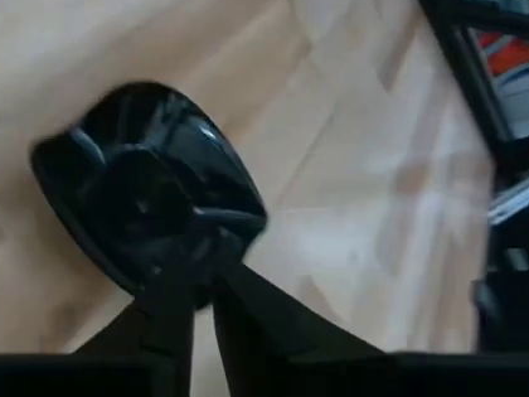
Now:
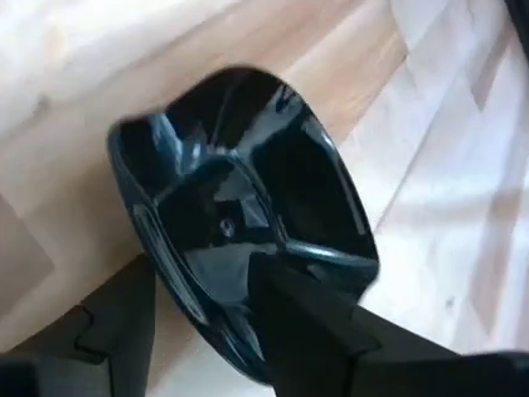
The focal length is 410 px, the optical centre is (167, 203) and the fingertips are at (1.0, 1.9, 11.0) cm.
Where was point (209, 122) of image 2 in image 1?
[111, 129]
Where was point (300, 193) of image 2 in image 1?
[198, 169]
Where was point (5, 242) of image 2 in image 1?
out of view
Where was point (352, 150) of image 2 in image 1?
[256, 134]
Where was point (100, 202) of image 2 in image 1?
[34, 195]
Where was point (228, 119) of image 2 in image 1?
[129, 123]
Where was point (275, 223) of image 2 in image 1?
[184, 196]
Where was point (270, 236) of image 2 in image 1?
[181, 207]
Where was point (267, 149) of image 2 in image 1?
[166, 140]
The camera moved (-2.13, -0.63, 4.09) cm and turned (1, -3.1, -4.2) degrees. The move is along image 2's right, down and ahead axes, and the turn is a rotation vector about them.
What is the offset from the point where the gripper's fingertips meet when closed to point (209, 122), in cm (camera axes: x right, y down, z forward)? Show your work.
In image 1: (111, 129)
Lens distortion: small
Corrected for the turn = (111, 129) rotated by (-1, 3.1, 4.2) degrees = (139, 134)
Disparity in x = 139 − 209 = -70 px
Pixels from centre = 139 − 167 = -28 px
Depth = (focal length × move right − pixels from centre × move ahead) / disparity = (410 × (-2.13) − (-28) × 4.09) / (-70) = (-873.3 − (-114.52)) / (-70) = -758.78 / (-70) = 10.8 cm
Right of the camera = (x − centre x) × depth / focal length = (209 − 167) × 10.8 / 410 = 1.1 cm
Down from the camera = (y − centre y) × depth / focal length = (122 − 203) × 10.8 / 410 = -2.1 cm
Offset = (right, down, depth) − fingertips = (1.1, -2.1, 10.8) − (1.0, 1.9, 11.0) = (0.1, -4.0, -0.2) cm
Between the fingers? no
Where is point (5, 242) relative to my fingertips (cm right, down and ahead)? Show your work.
In image 1: out of view, so can't triangulate
Estimated depth ≈ 9.8 cm
Right of the camera = (x − centre x) × depth / focal length = (5 − 167) × 9.8 / 410 = -3.9 cm
Down from the camera = (y − centre y) × depth / focal length = (242 − 203) × 9.8 / 410 = 0.9 cm
Offset = (right, down, depth) − fingertips = (-3.9, 0.9, 9.8) − (1.0, 1.9, 11.0) = (-4.9, -1.0, -1.2) cm
Between the fingers? maybe
